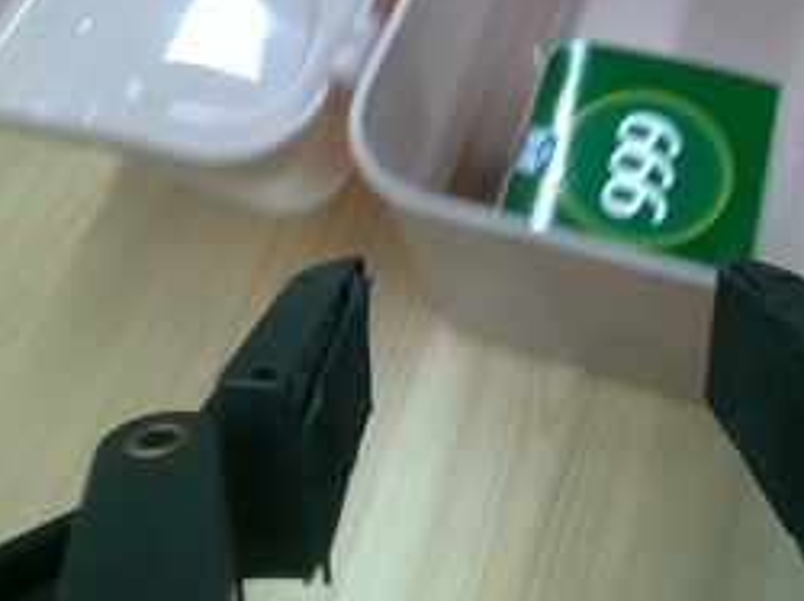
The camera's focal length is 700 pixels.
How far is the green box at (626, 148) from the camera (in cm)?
21.2
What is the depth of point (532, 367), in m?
0.28
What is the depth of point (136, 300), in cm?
30.2
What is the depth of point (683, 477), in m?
0.26
